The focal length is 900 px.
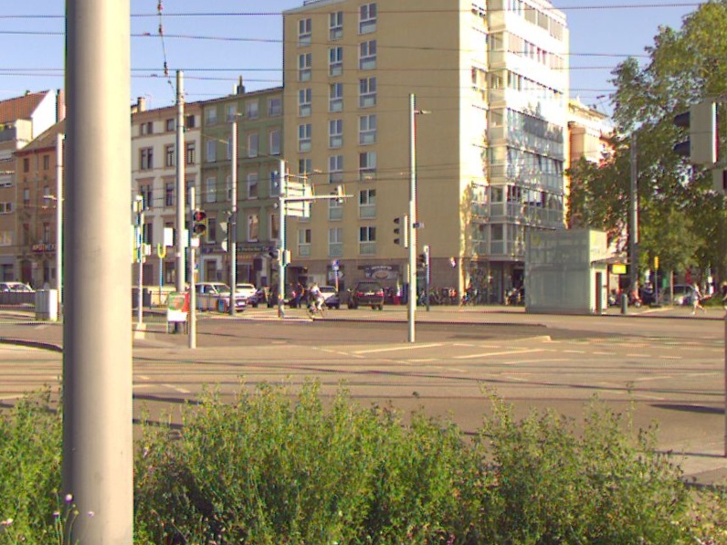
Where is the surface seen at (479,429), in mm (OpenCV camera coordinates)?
(1189, 1597, 9824)

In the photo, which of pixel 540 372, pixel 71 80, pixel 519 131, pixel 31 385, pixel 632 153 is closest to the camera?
pixel 71 80

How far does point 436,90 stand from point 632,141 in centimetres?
1356

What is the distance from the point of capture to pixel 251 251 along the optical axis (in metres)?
74.2

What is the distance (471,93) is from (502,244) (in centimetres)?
1079

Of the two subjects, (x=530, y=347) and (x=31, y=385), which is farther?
(x=530, y=347)

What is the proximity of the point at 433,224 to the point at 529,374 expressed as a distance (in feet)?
167

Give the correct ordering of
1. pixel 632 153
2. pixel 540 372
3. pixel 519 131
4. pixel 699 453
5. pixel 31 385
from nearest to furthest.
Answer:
pixel 31 385 → pixel 699 453 → pixel 540 372 → pixel 632 153 → pixel 519 131

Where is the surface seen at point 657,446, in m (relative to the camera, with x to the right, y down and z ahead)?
(2.69, 1.57, 8.95)

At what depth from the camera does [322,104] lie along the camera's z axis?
7067cm

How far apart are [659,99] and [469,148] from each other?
1498 centimetres

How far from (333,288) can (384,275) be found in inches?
158

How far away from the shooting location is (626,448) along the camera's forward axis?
28.6 ft

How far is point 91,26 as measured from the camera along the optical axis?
342cm

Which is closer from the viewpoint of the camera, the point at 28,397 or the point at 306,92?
the point at 28,397

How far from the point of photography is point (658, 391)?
13.0 metres

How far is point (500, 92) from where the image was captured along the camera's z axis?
223 feet

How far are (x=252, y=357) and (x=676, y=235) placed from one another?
46962 millimetres

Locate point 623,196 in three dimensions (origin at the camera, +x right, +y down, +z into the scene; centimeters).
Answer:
(1713, -490, 6384)

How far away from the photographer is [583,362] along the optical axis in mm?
16958

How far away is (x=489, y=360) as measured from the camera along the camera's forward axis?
17.1 metres

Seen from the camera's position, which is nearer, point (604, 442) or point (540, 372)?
point (604, 442)

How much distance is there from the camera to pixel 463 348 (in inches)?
780
